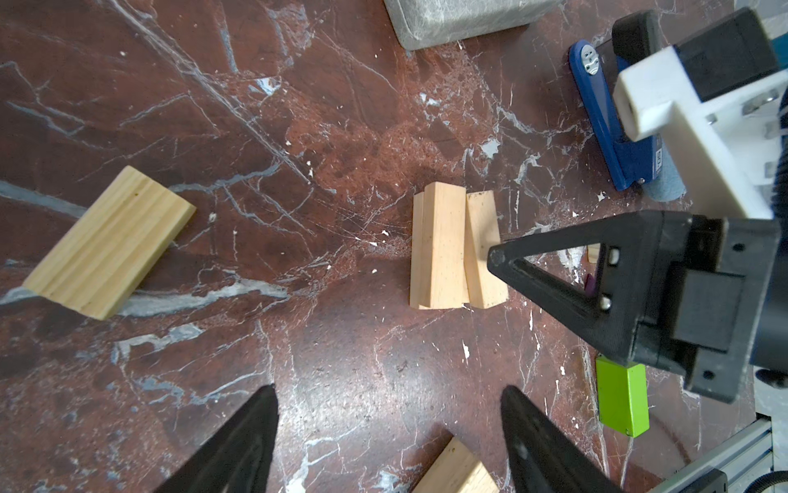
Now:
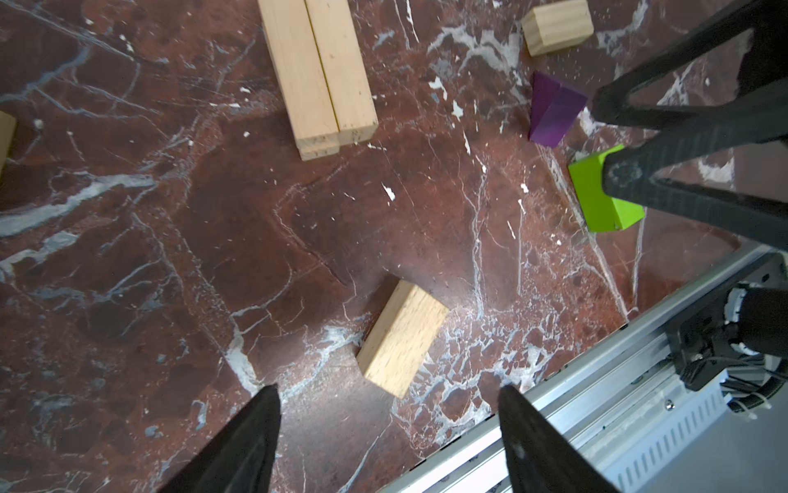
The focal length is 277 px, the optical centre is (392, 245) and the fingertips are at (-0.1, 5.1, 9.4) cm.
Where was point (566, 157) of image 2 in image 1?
[595, 351]
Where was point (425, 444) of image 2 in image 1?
out of view
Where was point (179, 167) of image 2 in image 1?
[312, 287]
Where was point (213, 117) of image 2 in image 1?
[353, 249]
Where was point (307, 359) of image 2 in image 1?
out of view
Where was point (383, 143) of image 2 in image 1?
[472, 306]
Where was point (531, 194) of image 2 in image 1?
[566, 377]
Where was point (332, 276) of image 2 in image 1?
[401, 420]
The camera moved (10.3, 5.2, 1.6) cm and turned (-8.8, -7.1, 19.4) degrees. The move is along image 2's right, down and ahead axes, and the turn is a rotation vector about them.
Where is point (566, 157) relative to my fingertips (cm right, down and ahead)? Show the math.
Same point in image 1: (595, 351)
Lens distortion: small
Corrected for the turn = (595, 351) rotated by (8.8, 7.1, -19.4) degrees = (665, 230)
Parallax in x = 665 - 566 = 99 px
Pixels from centre = 665 - 392 = 273 px
Depth = (focal length * move right - pixels from centre * move ahead) / parallax = (277 * 10.3 - 273 * 1.6) / 99 = (2853.1 - 436.8) / 99 = 2416.3 / 99 = 24.4 cm
Right of the camera ≈ 15.4 cm
Down from the camera ≈ -7.2 cm
From the fingertips = (right, down, depth) - fingertips = (15.4, -7.2, 24.4) - (-0.1, 5.1, 9.4) = (15.5, -12.3, 15.0) cm
Would the fingertips close on that exact spot? no
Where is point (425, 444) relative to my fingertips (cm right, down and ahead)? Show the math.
Same point in image 1: out of view, so can't triangulate
Depth ≈ 20.4 cm
Right of the camera ≈ 2.5 cm
Down from the camera ≈ 13.7 cm
From the fingertips = (right, down, depth) - fingertips = (2.5, 13.7, 20.4) - (-0.1, 5.1, 9.4) = (2.6, 8.6, 11.0) cm
Would the fingertips close on that exact spot? no
